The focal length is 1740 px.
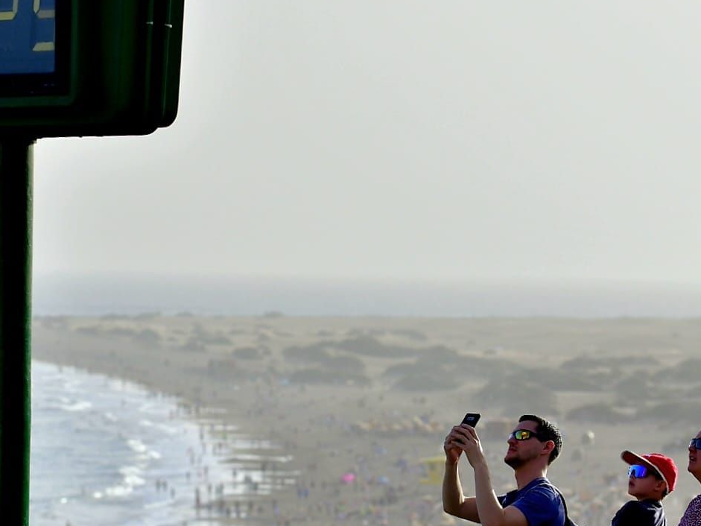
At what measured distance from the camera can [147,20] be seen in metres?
4.29

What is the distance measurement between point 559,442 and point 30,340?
2782mm

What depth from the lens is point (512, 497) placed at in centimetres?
678

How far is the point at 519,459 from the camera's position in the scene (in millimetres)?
6711

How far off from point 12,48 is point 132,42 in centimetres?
31

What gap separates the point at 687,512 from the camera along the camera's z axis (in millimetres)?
6894

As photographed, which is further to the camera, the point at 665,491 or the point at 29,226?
the point at 665,491

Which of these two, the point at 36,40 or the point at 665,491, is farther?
the point at 665,491

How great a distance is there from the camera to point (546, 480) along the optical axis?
6743mm

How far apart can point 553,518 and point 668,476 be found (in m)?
0.92

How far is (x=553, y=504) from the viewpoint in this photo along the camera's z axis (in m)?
6.62

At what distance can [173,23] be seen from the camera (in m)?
4.33

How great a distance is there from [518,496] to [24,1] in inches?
123

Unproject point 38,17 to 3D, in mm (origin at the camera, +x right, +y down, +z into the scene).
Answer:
(-773, -607, 4333)

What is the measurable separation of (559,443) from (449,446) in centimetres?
44

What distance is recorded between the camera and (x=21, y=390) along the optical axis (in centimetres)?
444

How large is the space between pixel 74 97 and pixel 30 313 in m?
0.58

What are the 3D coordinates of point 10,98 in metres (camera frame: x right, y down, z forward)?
(-0.85, -0.41, 4.38)

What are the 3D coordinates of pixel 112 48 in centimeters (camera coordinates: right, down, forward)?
(-59, -53, 431)

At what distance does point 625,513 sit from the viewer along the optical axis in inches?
291
